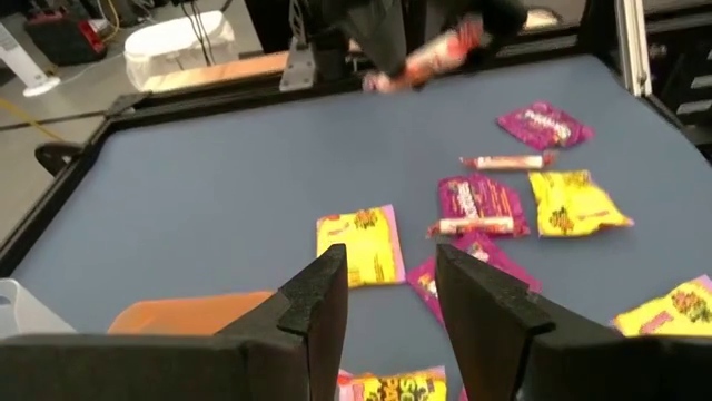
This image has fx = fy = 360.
Of point (457, 305) and point (221, 72), the more remote from the camera is point (221, 72).
Of point (211, 284) and point (79, 39), the more remote from the camera is point (79, 39).
Of point (542, 242) and point (213, 194), the more remote from the camera is point (213, 194).
Point (507, 188) sits 35.1 centimetres from the camera.
The distance of point (213, 194) from point (221, 72) is about 31.8 centimetres.
The actual distance between point (507, 188) and point (79, 39) is close to 425.9 centimetres.
